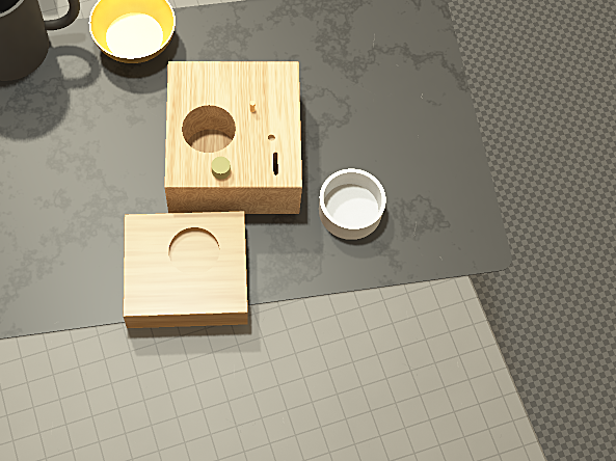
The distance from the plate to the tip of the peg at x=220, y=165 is 11 millimetres.
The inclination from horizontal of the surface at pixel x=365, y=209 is 0 deg.
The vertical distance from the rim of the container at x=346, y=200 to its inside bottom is 23 millimetres.
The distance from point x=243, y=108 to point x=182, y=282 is 165 millimetres.
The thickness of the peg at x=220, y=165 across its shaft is 16 millimetres.
